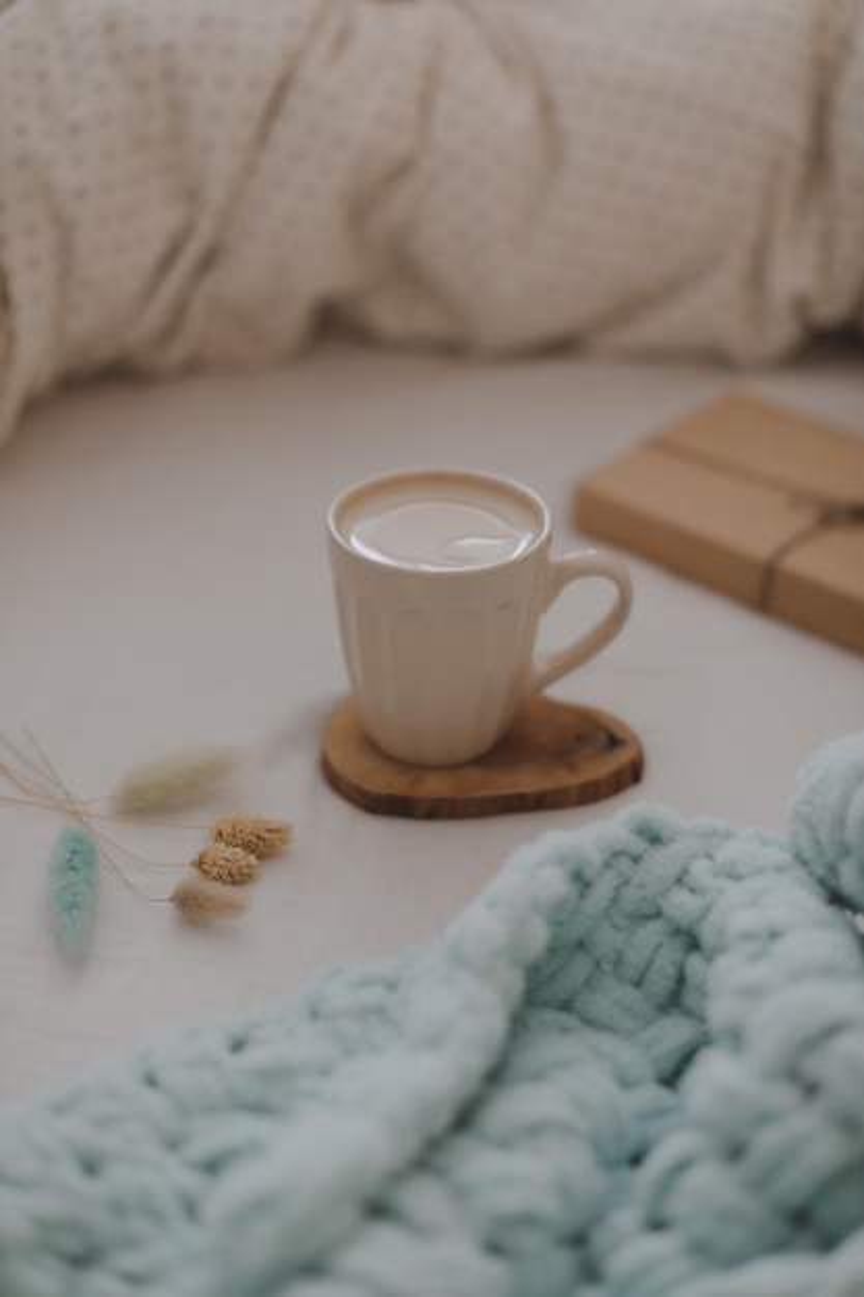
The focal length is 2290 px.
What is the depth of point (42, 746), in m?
0.931
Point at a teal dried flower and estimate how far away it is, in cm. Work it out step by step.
Location: (73, 889)
Edge pixels: (73, 825), (75, 958)
Span in pixels = √((75 - 73)² + (958 - 825)²) = 133 px
Actual span ≈ 4.9 cm
Distance = focal length · actual span / span in pixels = 2290 · 4.9 / 133 = 84.4 cm
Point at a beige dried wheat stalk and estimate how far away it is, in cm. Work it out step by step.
Location: (253, 833)
Edge pixels: (214, 829), (293, 838)
Span in pixels = √((293 - 214)² + (838 - 829)²) = 80 px
Actual span ≈ 3.0 cm
Distance = focal length · actual span / span in pixels = 2290 · 3.0 / 80 = 85.9 cm
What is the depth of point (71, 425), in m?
1.168
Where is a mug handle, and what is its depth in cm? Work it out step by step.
Location: (595, 632)
Edge pixels: (535, 693), (608, 554)
Span in pixels = √((608 - 535)² + (693 - 554)²) = 157 px
Actual span ≈ 6.3 cm
Distance = focal length · actual span / span in pixels = 2290 · 6.3 / 157 = 91.9 cm
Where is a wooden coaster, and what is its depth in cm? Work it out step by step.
Location: (498, 777)
Edge pixels: (328, 777), (639, 757)
Span in pixels = √((639 - 328)² + (777 - 757)²) = 312 px
Actual span ≈ 12.4 cm
Distance = focal length · actual span / span in pixels = 2290 · 12.4 / 312 = 91.0 cm
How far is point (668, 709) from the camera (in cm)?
96.4
